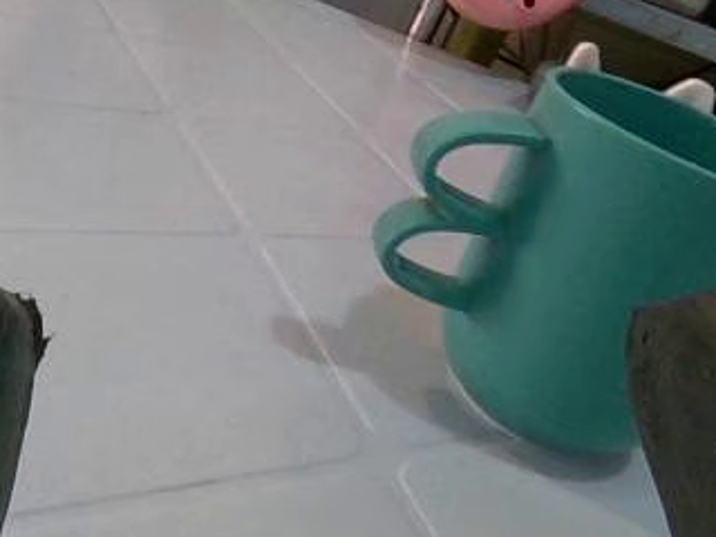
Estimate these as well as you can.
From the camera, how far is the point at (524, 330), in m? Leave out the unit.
0.25
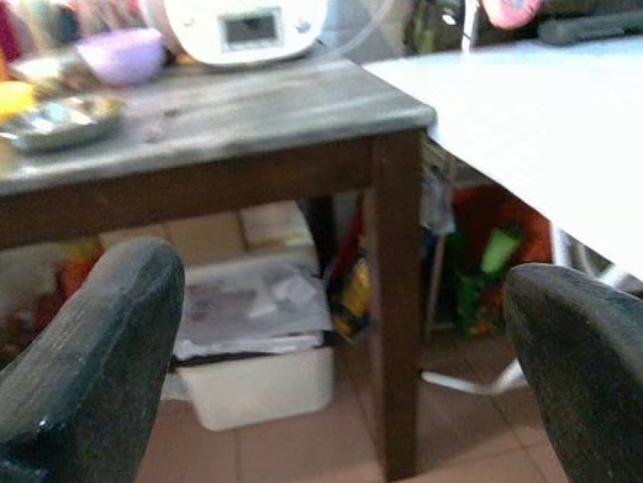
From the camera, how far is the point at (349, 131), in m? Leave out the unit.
0.57
